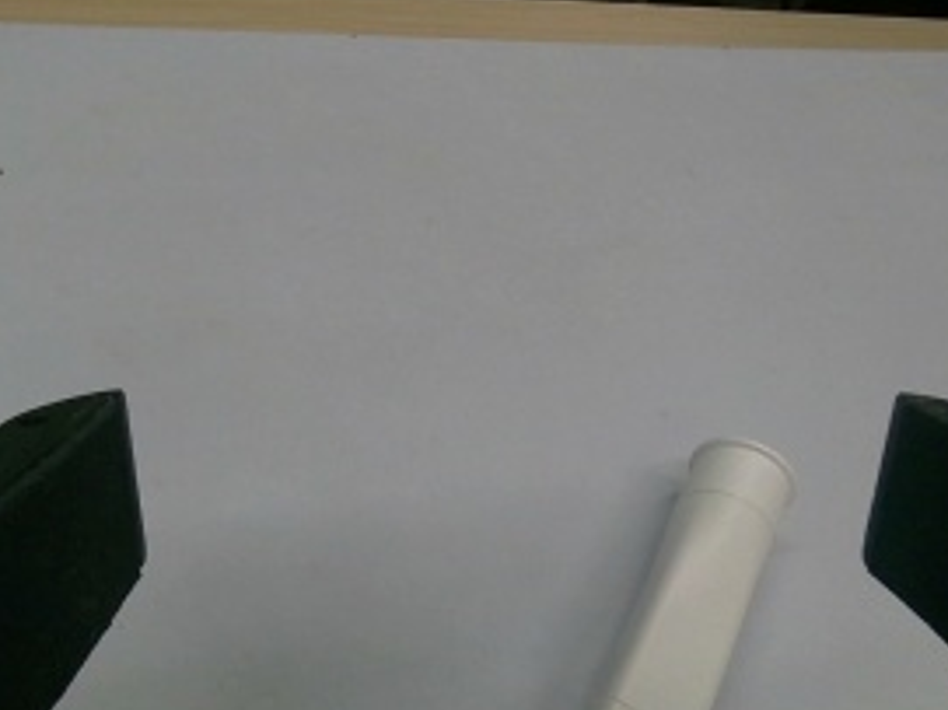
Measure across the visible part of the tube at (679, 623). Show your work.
True size: about 2.1 cm
Opposite edges: (639, 608), (734, 645)
Size in pixels = sqrt((734 - 639)^2 + (645 - 608)^2) = 102 px
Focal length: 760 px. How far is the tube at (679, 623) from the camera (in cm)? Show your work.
Distance = focal length * true size / size in pixels = 760 * 2.1 / 102 = 15.6 cm
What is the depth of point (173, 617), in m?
0.164
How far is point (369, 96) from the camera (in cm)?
30.3
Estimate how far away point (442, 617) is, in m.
0.174
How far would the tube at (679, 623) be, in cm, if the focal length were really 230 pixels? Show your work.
Distance = focal length * true size / size in pixels = 230 * 2.1 / 102 = 4.7 cm
